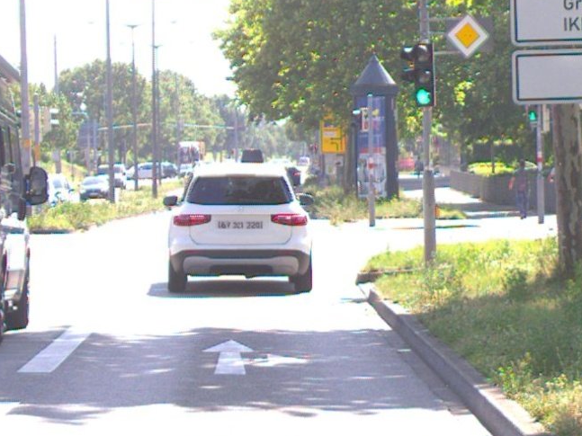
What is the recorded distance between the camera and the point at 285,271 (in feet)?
125

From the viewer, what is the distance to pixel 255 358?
1006 inches

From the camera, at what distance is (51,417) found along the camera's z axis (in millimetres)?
19039

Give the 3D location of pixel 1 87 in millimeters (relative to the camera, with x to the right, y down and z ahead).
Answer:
(-2464, -1101, 26213)

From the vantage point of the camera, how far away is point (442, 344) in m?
26.4

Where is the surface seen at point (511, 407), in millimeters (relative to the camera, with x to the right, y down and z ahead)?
(1355, 1156, 18956)

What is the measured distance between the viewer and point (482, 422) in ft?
62.4

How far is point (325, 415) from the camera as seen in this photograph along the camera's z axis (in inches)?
767

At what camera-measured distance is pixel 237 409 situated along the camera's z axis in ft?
64.8

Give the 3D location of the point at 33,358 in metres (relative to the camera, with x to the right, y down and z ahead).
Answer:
(-2.10, 1.14, 25.11)

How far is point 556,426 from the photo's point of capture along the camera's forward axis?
55.8 ft

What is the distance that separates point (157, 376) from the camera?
75.9 feet
